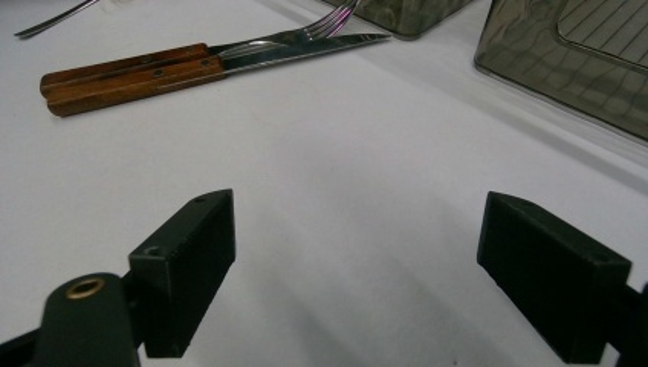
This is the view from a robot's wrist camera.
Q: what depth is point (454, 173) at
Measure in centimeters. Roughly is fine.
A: 15 centimeters.
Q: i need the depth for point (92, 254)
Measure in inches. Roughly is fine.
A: 5 inches.
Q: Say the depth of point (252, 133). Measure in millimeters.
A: 171 millimeters.
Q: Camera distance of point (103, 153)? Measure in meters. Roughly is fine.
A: 0.17 meters.
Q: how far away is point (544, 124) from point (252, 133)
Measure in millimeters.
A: 148 millimeters.
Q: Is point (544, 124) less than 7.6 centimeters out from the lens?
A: No.
